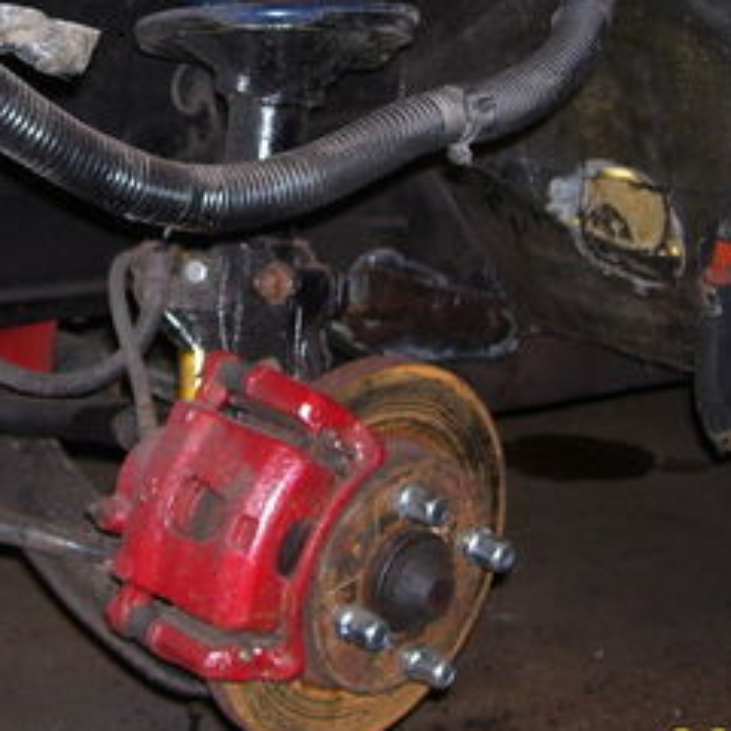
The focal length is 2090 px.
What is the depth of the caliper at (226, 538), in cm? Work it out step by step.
Edge pixels: (285, 374), (173, 666)
Physical size ≈ 19.1 cm
Apparent size = √((285 - 173)² + (666 - 374)²) = 313 px
Depth = focal length × physical size / apparent size = 2090 × 19.1 / 313 = 127.5 cm
